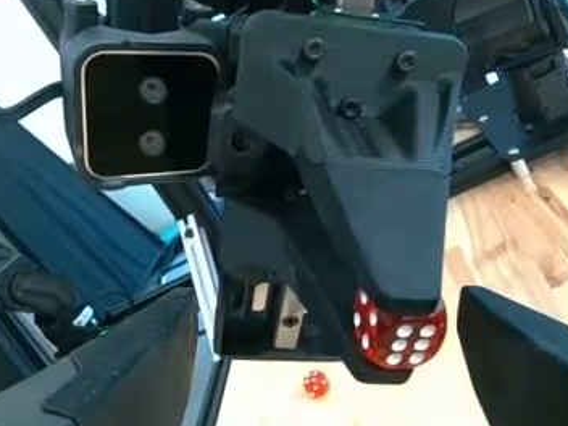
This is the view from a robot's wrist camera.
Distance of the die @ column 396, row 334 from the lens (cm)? Estimated at 9.8 centimeters.
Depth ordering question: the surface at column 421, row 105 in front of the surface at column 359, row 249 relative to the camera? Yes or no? no
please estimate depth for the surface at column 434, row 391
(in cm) The surface at column 434, row 391 sits about 32.7 centimeters away.
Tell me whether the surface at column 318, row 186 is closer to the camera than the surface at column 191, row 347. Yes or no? no
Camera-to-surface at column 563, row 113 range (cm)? Estimated at 48.6 centimeters.
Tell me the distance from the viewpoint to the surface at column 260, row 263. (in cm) Somewhere near 16.1 centimeters.
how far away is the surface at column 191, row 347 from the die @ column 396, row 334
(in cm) The distance is about 3.9 centimeters.
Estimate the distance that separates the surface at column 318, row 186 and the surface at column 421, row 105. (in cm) My estimate is 3.9 centimeters.
